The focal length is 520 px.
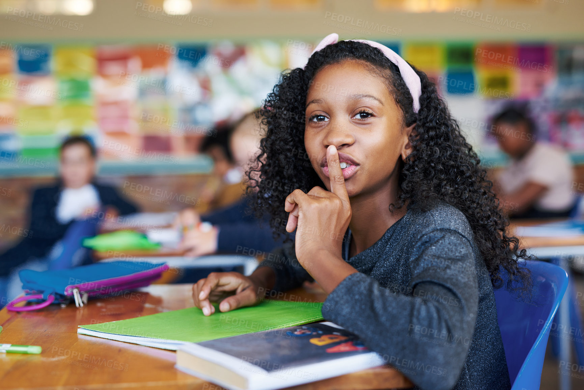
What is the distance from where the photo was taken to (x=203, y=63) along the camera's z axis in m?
4.75

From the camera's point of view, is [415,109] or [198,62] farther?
[198,62]

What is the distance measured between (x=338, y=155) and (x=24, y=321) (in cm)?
76

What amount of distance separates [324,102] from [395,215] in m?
0.32

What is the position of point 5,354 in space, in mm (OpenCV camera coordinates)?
(-489, 272, 894)

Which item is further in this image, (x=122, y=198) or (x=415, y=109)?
(x=122, y=198)

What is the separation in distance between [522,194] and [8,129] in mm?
4314

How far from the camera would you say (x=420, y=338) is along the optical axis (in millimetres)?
771

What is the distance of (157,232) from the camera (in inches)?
98.0

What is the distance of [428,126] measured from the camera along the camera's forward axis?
4.14ft

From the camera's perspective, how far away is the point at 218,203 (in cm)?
350

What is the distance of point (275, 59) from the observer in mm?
4777

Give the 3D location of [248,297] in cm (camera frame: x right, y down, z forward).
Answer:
(-10, 23, 119)

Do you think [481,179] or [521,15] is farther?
[521,15]

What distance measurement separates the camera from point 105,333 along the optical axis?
0.97 meters

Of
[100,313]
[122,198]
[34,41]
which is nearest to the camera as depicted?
[100,313]

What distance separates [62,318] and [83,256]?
1.91 meters

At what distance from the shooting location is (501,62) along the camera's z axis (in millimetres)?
4898

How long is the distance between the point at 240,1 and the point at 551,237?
11.4 ft

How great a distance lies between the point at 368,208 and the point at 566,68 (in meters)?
4.59

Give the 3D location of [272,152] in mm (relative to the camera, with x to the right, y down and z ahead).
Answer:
(-56, -122, 1496)

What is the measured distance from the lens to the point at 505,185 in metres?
4.46

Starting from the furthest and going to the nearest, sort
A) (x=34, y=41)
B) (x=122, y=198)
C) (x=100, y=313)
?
(x=34, y=41) → (x=122, y=198) → (x=100, y=313)
